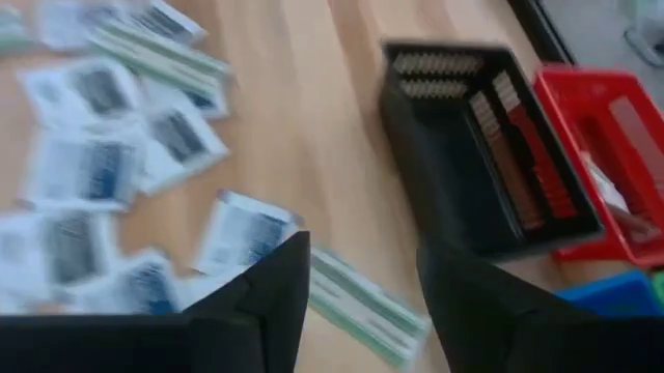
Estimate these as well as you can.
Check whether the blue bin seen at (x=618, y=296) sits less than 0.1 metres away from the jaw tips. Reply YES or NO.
NO
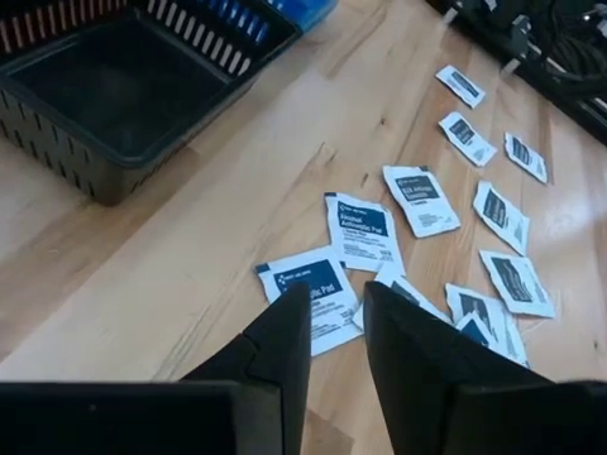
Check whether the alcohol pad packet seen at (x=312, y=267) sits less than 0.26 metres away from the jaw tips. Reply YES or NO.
YES
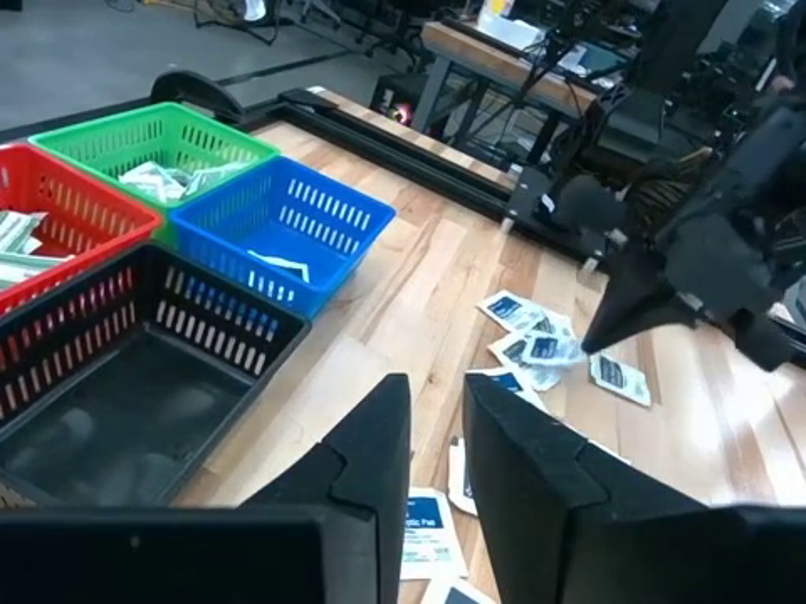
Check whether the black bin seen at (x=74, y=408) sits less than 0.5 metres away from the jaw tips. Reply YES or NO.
YES
